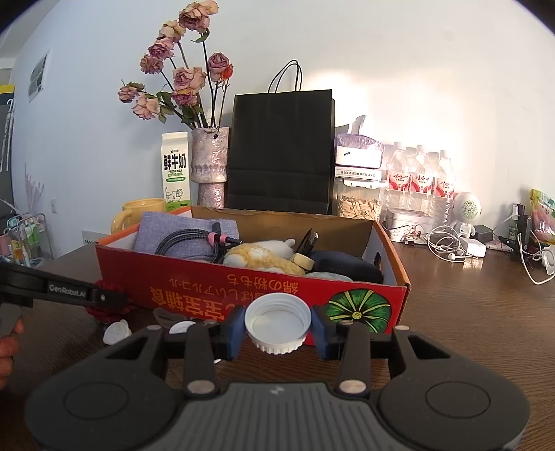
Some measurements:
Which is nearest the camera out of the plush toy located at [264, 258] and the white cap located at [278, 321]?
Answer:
the white cap
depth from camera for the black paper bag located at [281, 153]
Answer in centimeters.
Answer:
56.7 centimeters
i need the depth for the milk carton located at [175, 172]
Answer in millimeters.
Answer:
601 millimeters
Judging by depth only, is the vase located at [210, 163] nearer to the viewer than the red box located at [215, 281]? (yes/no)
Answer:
no
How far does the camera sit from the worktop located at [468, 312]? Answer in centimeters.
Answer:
25.7 centimeters
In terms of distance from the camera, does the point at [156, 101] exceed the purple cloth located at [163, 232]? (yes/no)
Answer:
yes
